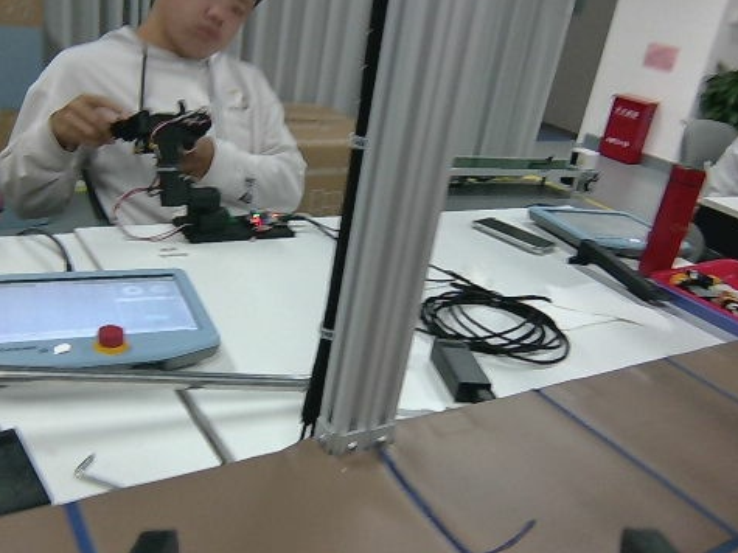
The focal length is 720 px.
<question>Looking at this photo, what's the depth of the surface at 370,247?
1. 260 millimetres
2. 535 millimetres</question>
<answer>2</answer>
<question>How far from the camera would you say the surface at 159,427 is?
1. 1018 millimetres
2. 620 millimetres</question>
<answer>2</answer>
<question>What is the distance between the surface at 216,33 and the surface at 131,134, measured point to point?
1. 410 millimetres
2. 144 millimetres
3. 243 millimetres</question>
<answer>3</answer>
